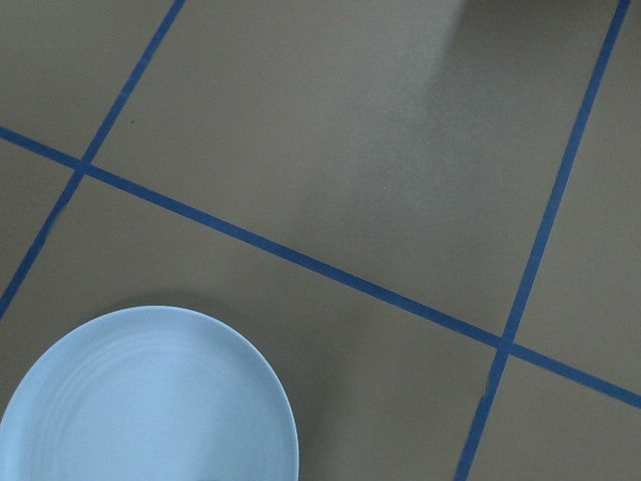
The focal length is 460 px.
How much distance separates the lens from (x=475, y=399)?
377 millimetres

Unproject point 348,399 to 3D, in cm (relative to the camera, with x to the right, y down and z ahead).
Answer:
(2.1, 13.1, 37.8)

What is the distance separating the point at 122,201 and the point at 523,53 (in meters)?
0.399

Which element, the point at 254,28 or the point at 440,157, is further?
the point at 254,28

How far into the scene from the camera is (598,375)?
382mm

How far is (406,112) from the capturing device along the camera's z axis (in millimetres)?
430

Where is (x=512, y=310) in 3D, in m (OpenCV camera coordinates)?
(0.161, 0.060, 0.392)

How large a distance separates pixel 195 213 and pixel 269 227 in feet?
0.220

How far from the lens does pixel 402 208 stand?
411 mm

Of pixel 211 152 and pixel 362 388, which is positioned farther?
pixel 211 152

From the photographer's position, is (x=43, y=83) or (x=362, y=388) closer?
(x=362, y=388)

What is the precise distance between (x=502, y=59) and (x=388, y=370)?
0.309m

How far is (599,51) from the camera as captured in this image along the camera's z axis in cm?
44.4

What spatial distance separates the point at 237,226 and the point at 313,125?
11.7 cm

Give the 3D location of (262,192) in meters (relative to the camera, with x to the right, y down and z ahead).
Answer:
(-0.053, -0.041, 0.415)

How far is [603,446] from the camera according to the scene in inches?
14.58

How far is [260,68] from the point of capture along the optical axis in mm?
440

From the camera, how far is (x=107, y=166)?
0.420m

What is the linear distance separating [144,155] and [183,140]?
0.124 feet

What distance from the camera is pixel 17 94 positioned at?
436 millimetres

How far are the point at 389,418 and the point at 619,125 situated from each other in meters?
0.338
